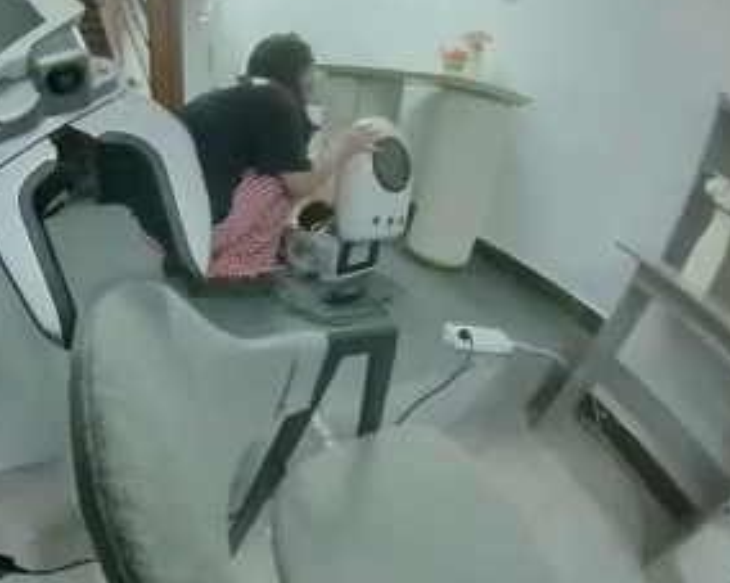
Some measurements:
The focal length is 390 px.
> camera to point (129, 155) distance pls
Roughly 18.0 centimetres
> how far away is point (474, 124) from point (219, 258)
Roughly 122.3 centimetres
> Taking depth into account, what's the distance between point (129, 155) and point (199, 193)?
Roughly 4.2 centimetres
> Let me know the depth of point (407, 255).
Roughly 202.3 centimetres
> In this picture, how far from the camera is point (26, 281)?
Roughly 13.4 centimetres
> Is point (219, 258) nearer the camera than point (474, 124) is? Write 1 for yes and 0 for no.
1
